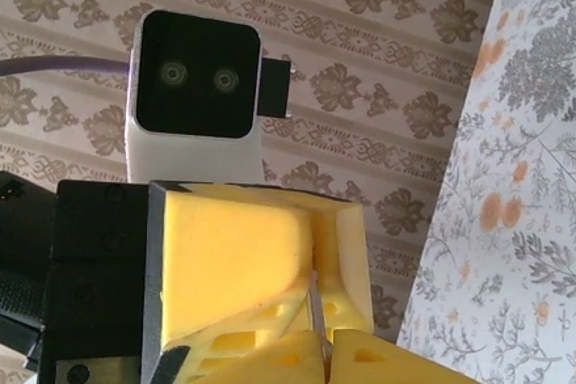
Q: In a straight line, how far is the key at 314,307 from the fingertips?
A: 0.01 meters
